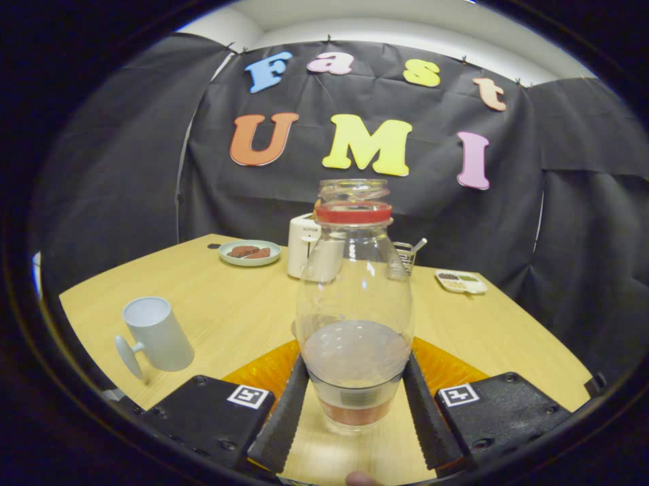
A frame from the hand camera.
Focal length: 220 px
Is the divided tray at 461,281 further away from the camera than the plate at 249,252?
No
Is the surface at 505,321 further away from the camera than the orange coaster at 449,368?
Yes
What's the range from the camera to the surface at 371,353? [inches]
3.4 inches
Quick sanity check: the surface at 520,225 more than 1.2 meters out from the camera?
No
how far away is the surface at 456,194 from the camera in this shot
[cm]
74.4 centimeters
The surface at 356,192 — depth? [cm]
8.6 centimeters
